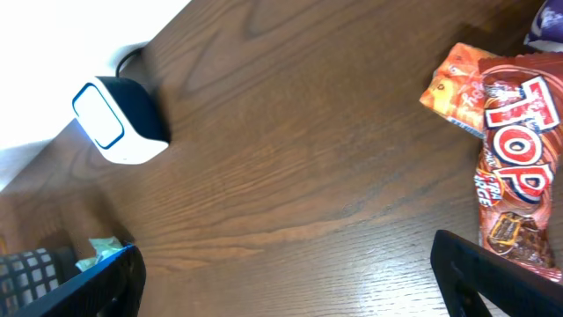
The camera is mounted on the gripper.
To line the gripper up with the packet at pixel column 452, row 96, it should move 135 mm right and 22 mm up.
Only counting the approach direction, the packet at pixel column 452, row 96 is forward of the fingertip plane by 151 mm.
